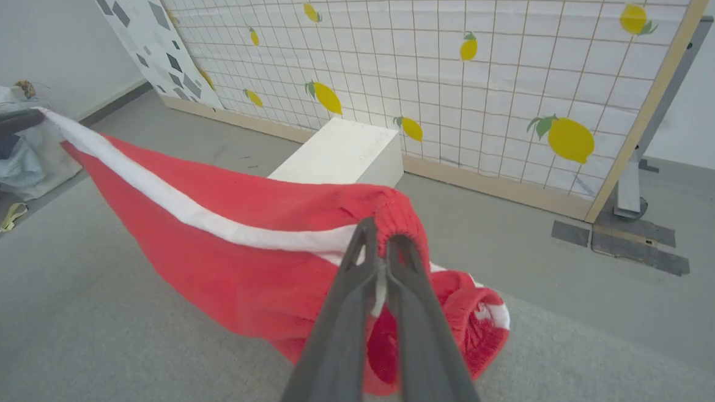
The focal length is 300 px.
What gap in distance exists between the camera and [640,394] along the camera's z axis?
17.2 cm

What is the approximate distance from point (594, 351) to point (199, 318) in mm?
301

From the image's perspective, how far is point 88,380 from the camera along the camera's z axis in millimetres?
235

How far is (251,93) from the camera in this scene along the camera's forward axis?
3.386ft

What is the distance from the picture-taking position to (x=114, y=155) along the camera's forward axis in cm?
19.7

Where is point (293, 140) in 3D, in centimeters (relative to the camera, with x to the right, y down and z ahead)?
(-22.4, -21.7, 109.0)

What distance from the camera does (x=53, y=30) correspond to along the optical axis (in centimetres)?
141.7

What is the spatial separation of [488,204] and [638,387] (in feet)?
1.936

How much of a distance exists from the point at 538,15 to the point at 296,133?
782 mm

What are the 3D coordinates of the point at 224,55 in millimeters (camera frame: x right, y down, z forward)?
(-420, -462, 968)

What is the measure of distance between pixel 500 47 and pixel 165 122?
4.986 feet

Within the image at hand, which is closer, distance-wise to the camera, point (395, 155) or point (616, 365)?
point (616, 365)

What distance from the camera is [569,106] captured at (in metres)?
0.504

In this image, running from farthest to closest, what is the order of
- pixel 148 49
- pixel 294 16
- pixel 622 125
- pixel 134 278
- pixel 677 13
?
pixel 148 49
pixel 294 16
pixel 622 125
pixel 677 13
pixel 134 278

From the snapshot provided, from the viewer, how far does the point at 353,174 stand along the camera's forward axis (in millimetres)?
686

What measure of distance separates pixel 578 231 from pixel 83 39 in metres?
2.260

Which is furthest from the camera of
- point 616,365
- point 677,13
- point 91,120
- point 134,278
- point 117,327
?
point 91,120

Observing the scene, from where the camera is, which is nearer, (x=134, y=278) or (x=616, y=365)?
(x=616, y=365)

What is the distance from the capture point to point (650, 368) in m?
0.184

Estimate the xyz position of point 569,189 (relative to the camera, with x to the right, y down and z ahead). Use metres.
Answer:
(0.447, -0.023, 0.610)

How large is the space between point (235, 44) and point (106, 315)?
0.845 metres

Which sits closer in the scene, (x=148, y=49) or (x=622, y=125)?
(x=622, y=125)

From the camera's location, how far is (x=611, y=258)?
57.9cm
